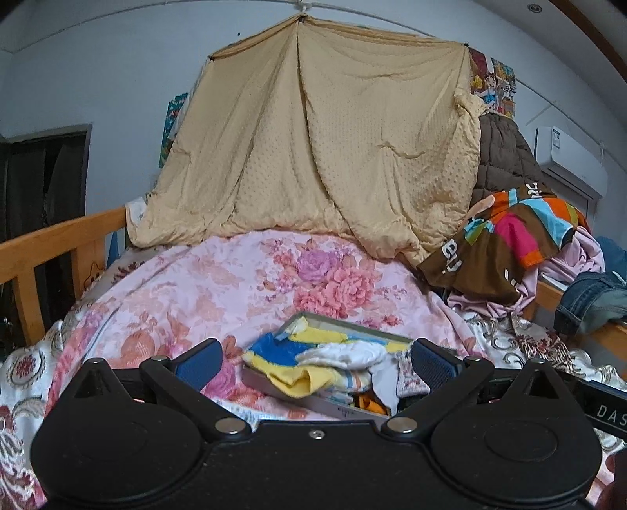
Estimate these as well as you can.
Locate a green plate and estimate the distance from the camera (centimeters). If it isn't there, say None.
None
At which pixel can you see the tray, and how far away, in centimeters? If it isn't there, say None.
(344, 326), 62.2 cm
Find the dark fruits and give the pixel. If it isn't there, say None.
None
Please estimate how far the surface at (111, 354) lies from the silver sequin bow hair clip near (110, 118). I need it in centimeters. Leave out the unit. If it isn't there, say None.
None
